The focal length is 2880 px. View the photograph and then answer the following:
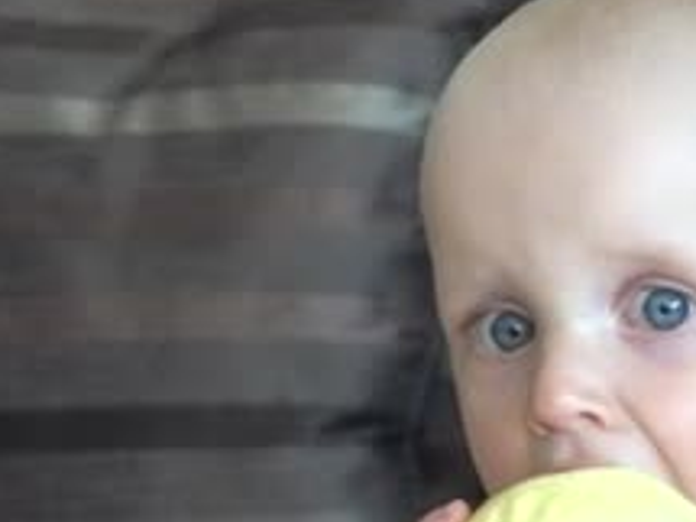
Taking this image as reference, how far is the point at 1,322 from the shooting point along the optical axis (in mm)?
1700

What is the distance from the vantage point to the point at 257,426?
1.66 metres

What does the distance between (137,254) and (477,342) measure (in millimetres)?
742

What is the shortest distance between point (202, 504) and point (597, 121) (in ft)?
2.52

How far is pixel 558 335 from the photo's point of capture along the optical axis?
93 centimetres

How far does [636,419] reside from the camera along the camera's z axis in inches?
36.7

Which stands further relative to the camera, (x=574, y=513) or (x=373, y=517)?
(x=373, y=517)

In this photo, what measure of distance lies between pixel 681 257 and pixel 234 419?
76cm

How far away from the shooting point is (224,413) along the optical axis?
167 centimetres

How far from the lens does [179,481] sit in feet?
5.46

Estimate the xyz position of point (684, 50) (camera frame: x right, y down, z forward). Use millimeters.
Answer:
(111, -69, 947)

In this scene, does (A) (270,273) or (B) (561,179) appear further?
(A) (270,273)

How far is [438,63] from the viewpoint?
1702 mm

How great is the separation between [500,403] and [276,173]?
2.42 ft

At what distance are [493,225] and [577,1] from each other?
89 mm

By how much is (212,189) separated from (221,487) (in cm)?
17

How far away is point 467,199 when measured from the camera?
95 cm

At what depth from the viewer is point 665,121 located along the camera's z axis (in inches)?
36.7

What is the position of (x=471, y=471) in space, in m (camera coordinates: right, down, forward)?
(0.07, 0.12, 1.67)

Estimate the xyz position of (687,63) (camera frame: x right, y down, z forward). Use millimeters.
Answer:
(112, -65, 944)
